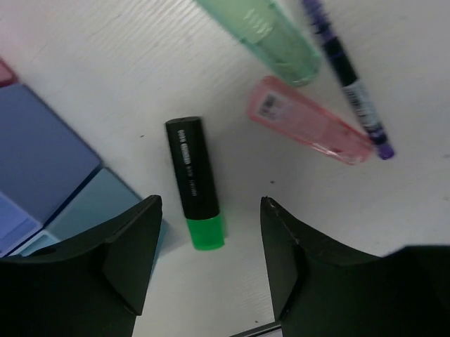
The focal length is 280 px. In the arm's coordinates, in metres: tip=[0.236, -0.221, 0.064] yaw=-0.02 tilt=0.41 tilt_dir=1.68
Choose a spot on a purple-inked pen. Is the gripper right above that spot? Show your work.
Purple-inked pen: pixel (354, 88)
Going straight down, the gripper lands at: (216, 161)
Gap right in the picture ≈ 0.079 m
Gap up in the picture ≈ 0.055 m
Picture right, in the arm's axes = (cos(yaw), sin(yaw)) = (cos(-0.02), sin(-0.02)) = (1.000, -0.020)
Picture up, in the arm's axes = (-sin(yaw), cos(yaw)) = (0.020, 1.000)
Move = gap right * picture right + gap up * picture up = 0.079 * (1.000, -0.020) + 0.055 * (0.020, 1.000) = (0.080, 0.053) m
New position = tip + move = (0.236, -0.221) + (0.080, 0.053) = (0.316, -0.168) m
Length of the move = sqrt(0.080^2 + 0.053^2) = 0.096 m
Lined up (within 0.02 m)? 0.096 >= 0.02, so no
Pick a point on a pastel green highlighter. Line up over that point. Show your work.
Pastel green highlighter: pixel (256, 22)
Going straight down, the gripper lands at: (216, 161)
Gap right in the picture ≈ 0.022 m
Gap up in the picture ≈ 0.087 m
Picture right, in the arm's axes = (cos(yaw), sin(yaw)) = (cos(-0.02), sin(-0.02)) = (1.000, -0.020)
Picture up, in the arm's axes = (-sin(yaw), cos(yaw)) = (0.020, 1.000)
Move = gap right * picture right + gap up * picture up = 0.022 * (1.000, -0.020) + 0.087 * (0.020, 1.000) = (0.024, 0.087) m
New position = tip + move = (0.236, -0.221) + (0.024, 0.087) = (0.260, -0.134) m
Length of the move = sqrt(0.024^2 + 0.087^2) = 0.090 m
Lined up before the move (within 0.02 m)? 0.090 >= 0.02, so no
